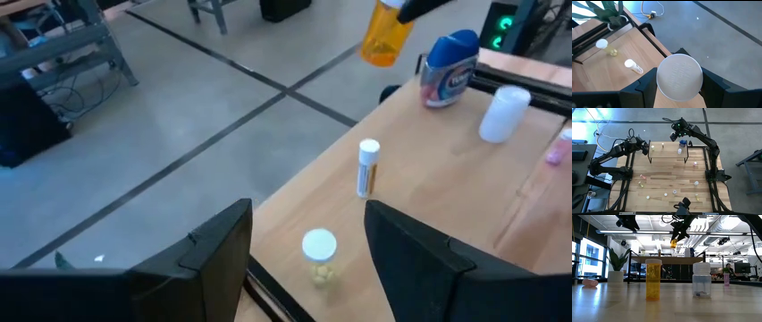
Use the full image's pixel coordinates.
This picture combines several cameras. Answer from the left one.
How far forward, along the gripper's axis, is the slim vial at x=366, y=167 from the tips of the jaws in cm? Answer in JSON.
=> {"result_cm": 16.6}
Find which of the yellow-filled bottle at x=319, y=255 and the blue bottle at x=449, y=68 is closer to the robot's fingertips. Answer in JSON.
=> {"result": "yellow-filled bottle"}
How far left or right of the fingertips is the white bottle at x=503, y=114 in cm? Answer in JSON. Use signs: + is right.
=> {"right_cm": 22.7}
Need the left-right offset of the slim vial at x=366, y=167 wrt the fingertips. In cm, please. Answer in JSON. Use signs: + is right.
=> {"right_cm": 6.6}
What is the remaining forward travel for the fingers to reach the white bottle at x=503, y=114 in cm? Answer in JSON.
=> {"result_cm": 22.0}
